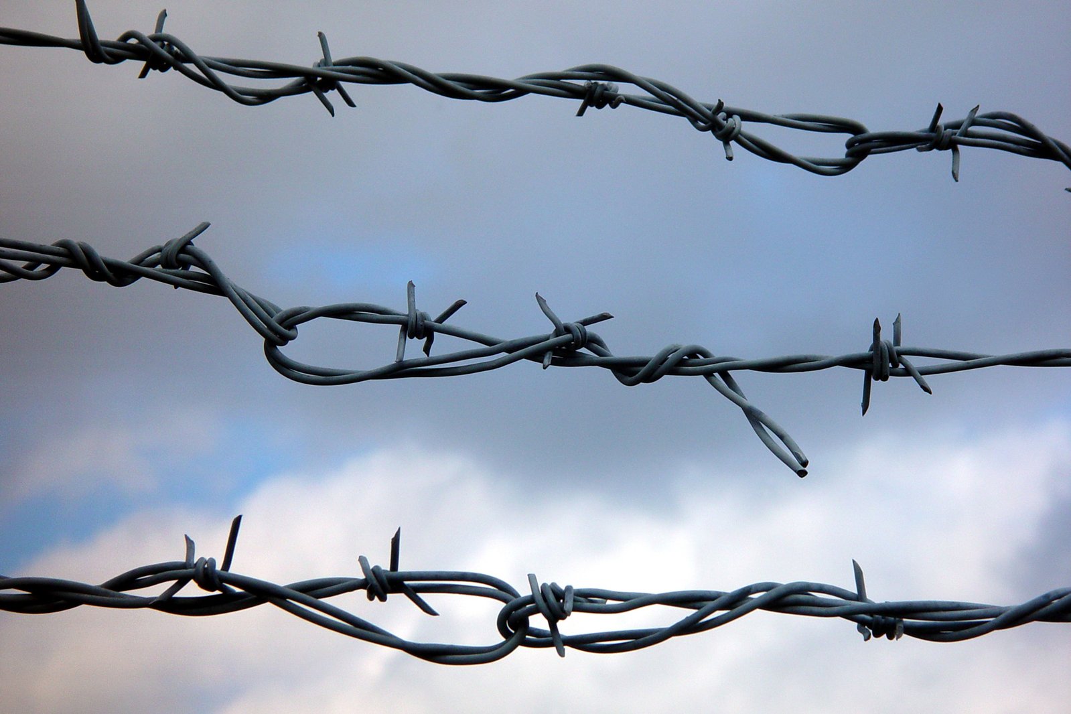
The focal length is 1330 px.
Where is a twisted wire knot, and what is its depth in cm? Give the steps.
Position in the image: (887, 362)
Edges: (865, 413), (897, 315)
Apparent size = √((897 - 865)² + (413 - 315)²) = 103 px
Real size ≈ 3.3 cm
Distance = focal length · real size / apparent size = 1330 · 3.3 / 103 = 42.6 cm
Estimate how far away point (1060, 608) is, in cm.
40.6
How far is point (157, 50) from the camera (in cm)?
45.1
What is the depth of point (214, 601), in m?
0.407
